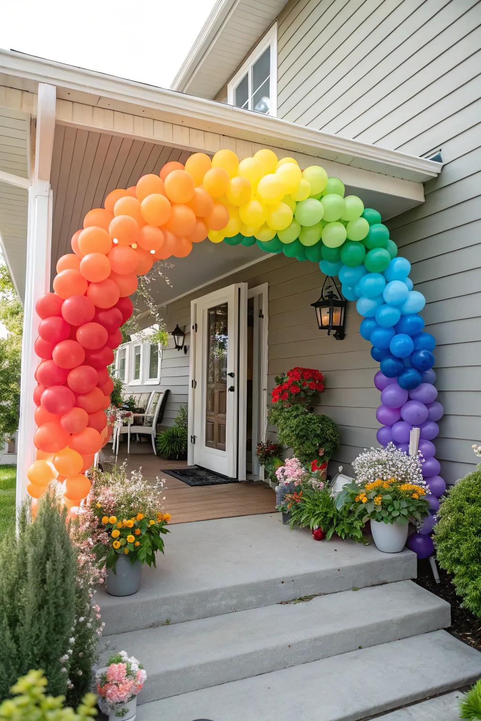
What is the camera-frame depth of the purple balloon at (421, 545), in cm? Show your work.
Opposite edges: (406, 544), (433, 544)
True size across the view ≈ 18.0 cm
Size in pixels = 433 − 406 = 27 px
Focal length ≈ 500 px
Depth = focal length × true size / size in pixels = 500 × 18.0 / 27 = 333.3 cm
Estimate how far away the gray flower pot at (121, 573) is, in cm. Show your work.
Opposite edges: (122, 554), (122, 597)
True size across the view ≈ 21.2 cm
Size in pixels = 597 − 554 = 43 px
Depth = focal length × true size / size in pixels = 500 × 21.2 / 43 = 246.5 cm
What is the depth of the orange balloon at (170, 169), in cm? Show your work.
Opposite edges: (159, 176), (182, 163)
True size across the view ≈ 14.3 cm
Size in pixels = √((182 − 159)² + (176 − 163)²) = 26 px
Depth = focal length × true size / size in pixels = 500 × 14.3 / 26 = 275.0 cm
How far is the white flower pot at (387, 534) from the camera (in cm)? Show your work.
Opposite edges: (371, 531), (408, 531)
True size across the view ≈ 23.6 cm
Size in pixels = 408 − 371 = 37 px
Depth = focal length × true size / size in pixels = 500 × 23.6 / 37 = 318.9 cm
